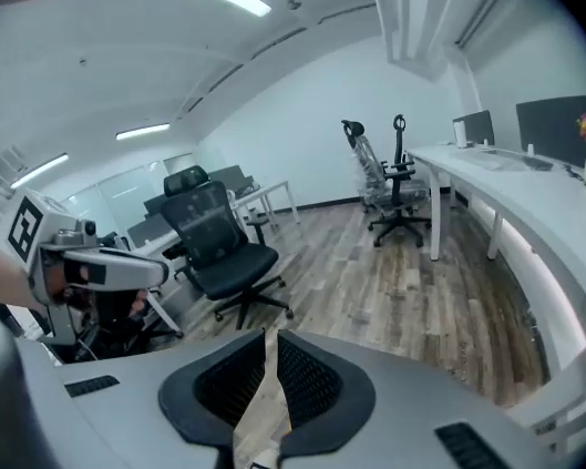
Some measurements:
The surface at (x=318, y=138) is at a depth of nine feet.
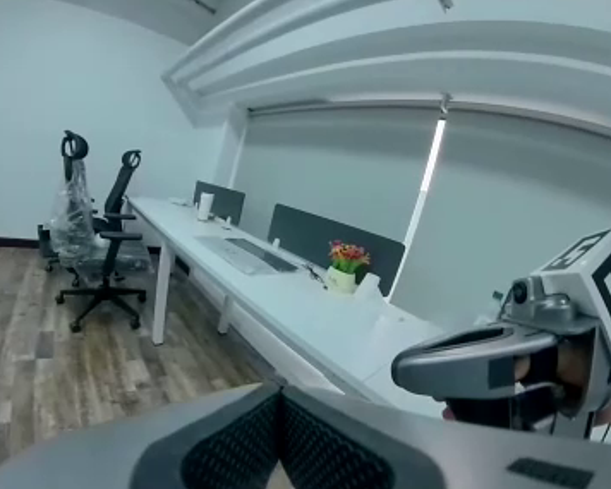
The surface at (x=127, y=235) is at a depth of four feet.
